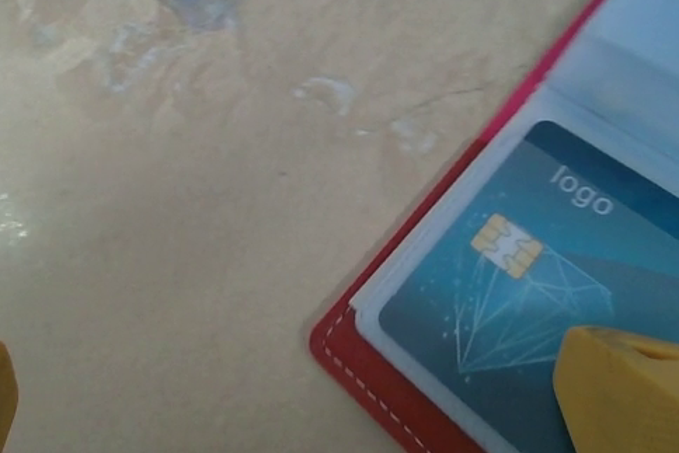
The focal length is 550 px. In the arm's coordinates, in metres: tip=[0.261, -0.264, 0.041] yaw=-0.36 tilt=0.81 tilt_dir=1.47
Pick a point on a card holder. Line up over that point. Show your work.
Card holder: at (393, 387)
Spot straight below the gripper: (309, 353)
Error right in the picture ≈ 0.017 m
Error up in the picture ≈ -0.006 m
Picture right, in the arm's axes = (cos(yaw), sin(yaw)) = (cos(-0.36), sin(-0.36)) = (0.936, -0.352)
Picture up, in the arm's axes = (-sin(yaw), cos(yaw)) = (0.352, 0.936)
Move = error right × picture right + error up × picture up = 0.017 × (0.936, -0.352) + (-0.006) × (0.352, 0.936) = (0.014, -0.012) m
Target = tip + move = (0.261, -0.264) + (0.014, -0.012) = (0.275, -0.276) m
Length of the move = √(0.014² + (-0.012)²) = 0.018 m
Already lined up (within 0.02 m)? 0.018 < 0.02, so yes
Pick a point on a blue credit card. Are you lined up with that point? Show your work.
Blue credit card: at (533, 274)
Spot straight below the gripper: (309, 353)
Error right in the picture ≈ 0.045 m
Error up in the picture ≈ 0.015 m
Picture right, in the arm's axes = (cos(yaw), sin(yaw)) = (cos(-0.36), sin(-0.36)) = (0.936, -0.352)
Picture up, in the arm's axes = (-sin(yaw), cos(yaw)) = (0.352, 0.936)
Move = error right × picture right + error up × picture up = 0.045 × (0.936, -0.352) + 0.015 × (0.352, 0.936) = (0.047, -0.002) m
Target = tip + move = (0.261, -0.264) + (0.047, -0.002) = (0.308, -0.266) m
Length of the move = √(0.047² + (-0.002)²) = 0.047 m
Lined up (within 0.02 m)? 0.047 ≥ 0.02, so no
